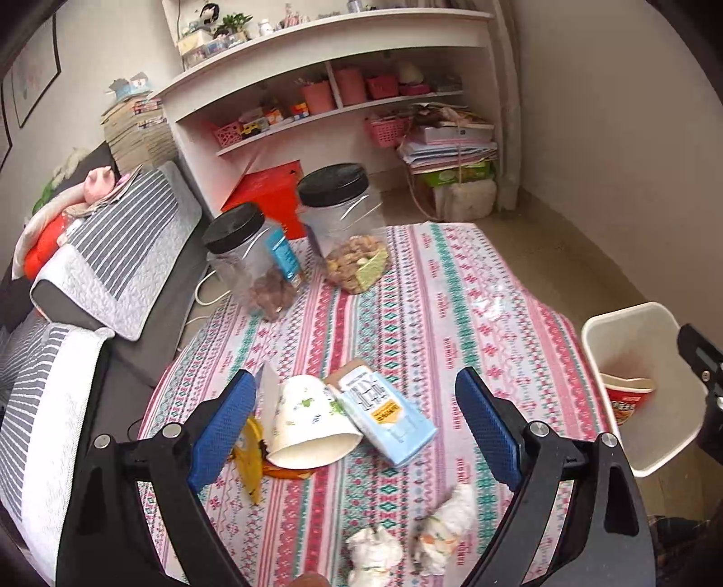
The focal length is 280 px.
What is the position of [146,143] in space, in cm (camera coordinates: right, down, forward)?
(-76.8, -56.7, 67.8)

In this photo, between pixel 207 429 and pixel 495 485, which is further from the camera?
pixel 495 485

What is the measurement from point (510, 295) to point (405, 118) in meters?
0.858

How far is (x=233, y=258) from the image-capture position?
33.6cm

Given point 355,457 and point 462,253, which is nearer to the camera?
point 355,457

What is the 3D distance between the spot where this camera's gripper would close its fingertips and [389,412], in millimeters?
141

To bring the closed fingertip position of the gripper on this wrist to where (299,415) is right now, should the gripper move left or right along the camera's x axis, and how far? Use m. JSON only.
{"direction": "left", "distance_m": 0.051}

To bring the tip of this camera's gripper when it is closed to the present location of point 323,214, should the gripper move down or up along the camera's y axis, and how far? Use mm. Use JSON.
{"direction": "up", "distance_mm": 139}

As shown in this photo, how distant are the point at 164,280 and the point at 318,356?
0.706 m

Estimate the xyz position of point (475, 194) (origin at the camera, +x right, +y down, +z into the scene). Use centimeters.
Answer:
(40.4, -35.4, 83.6)

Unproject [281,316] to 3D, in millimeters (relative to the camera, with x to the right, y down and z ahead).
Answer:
(-118, 28, 426)

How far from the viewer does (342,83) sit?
2.562ft

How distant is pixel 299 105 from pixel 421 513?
115.4 cm

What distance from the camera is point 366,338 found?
0.358m

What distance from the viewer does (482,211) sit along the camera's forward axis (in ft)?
2.937

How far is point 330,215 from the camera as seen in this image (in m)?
0.332

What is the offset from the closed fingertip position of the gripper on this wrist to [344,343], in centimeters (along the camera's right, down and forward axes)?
(-1.5, 2.4, 23.2)

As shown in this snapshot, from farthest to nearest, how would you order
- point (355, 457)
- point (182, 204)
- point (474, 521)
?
point (182, 204) → point (355, 457) → point (474, 521)

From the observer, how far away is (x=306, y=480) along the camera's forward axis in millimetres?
242

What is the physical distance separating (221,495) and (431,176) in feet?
3.169

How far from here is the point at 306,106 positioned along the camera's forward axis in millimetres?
849

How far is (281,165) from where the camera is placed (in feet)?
3.397

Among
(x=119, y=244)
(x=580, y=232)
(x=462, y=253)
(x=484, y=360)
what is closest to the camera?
(x=484, y=360)

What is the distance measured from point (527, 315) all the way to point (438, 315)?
4.78 inches

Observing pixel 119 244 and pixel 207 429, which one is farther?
pixel 119 244

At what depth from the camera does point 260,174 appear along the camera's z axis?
101.6cm

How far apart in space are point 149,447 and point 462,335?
322mm
